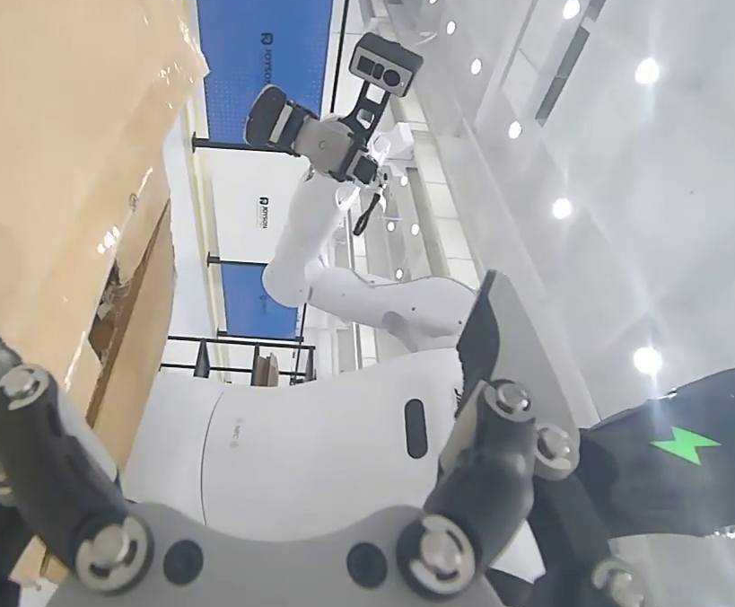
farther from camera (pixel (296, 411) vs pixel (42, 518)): pixel (296, 411)
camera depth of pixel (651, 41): 15.3 ft
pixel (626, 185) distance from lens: 17.0 ft
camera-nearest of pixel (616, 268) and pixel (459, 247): pixel (616, 268)
